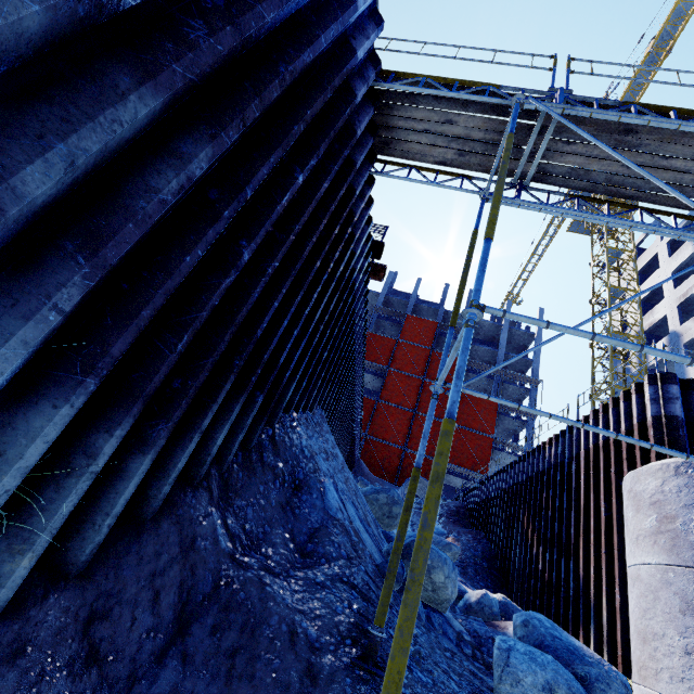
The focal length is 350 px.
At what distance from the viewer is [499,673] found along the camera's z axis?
12.2 ft

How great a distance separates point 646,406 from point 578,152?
23.2 ft

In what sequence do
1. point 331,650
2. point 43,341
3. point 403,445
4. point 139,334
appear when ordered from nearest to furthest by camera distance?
point 43,341 → point 139,334 → point 331,650 → point 403,445

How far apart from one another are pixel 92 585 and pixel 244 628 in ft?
3.97

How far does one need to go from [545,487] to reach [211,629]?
13526mm

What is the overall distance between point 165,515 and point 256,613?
3.88 ft

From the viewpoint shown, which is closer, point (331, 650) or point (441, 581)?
point (331, 650)

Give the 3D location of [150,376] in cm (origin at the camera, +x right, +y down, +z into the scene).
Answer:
(-149, 23, 263)

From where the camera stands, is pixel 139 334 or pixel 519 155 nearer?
pixel 139 334

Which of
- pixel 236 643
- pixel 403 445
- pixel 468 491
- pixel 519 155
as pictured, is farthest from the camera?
pixel 403 445

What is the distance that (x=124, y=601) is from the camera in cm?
253

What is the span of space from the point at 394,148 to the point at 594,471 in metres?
10.5

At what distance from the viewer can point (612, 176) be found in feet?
19.0

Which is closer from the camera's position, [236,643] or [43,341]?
[43,341]

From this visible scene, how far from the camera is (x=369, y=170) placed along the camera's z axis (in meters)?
6.64

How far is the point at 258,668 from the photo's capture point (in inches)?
103

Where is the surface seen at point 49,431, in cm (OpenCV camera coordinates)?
(-168, 47, 196)

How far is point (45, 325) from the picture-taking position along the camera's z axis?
1.77 m

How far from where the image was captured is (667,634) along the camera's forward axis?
459 cm

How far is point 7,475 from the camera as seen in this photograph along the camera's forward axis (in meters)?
1.80

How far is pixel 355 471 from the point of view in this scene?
2320 cm

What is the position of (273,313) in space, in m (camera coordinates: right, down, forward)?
(-0.98, -0.44, 4.66)

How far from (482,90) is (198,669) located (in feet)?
25.1
